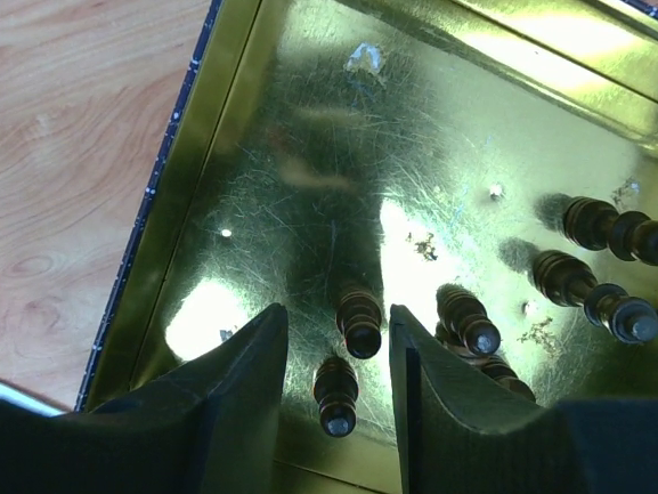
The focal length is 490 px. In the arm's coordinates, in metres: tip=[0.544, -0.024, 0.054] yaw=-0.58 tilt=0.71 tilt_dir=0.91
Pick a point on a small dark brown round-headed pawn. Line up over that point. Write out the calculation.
Small dark brown round-headed pawn: at (335, 383)
Where the gripper would land: (335, 301)
Gap right in the image ≈ 0.000 m
Gap up in the image ≈ -0.027 m
Image right, in the arm's axes = (cos(yaw), sin(yaw)) = (cos(-0.58), sin(-0.58)) = (0.836, -0.548)
Image up, in the arm's axes = (-sin(yaw), cos(yaw)) = (0.548, 0.836)
Move = gap right · image right + gap up · image up = 0.000 · (0.836, -0.548) + (-0.027) · (0.548, 0.836) = (-0.015, -0.023) m
New position = tip + move = (0.544, -0.024) + (-0.015, -0.023) = (0.529, -0.047) m
Distance to move = √((-0.015)² + (-0.023)²) = 0.027 m
Lined up already (within 0.02 m)? 0.027 ≥ 0.02, so no
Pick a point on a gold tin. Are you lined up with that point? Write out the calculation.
Gold tin: at (399, 105)
Where the gripper would land: (335, 301)
Gap right in the image ≈ 0.022 m
Gap up in the image ≈ 0.066 m
Image right, in the arm's axes = (cos(yaw), sin(yaw)) = (cos(-0.58), sin(-0.58)) = (0.836, -0.548)
Image up, in the arm's axes = (-sin(yaw), cos(yaw)) = (0.548, 0.836)
Move = gap right · image right + gap up · image up = 0.022 · (0.836, -0.548) + 0.066 · (0.548, 0.836) = (0.055, 0.043) m
New position = tip + move = (0.544, -0.024) + (0.055, 0.043) = (0.599, 0.019) m
Distance to move = √(0.055² + 0.043²) = 0.070 m
Lined up (within 0.02 m)? 0.070 ≥ 0.02, so no
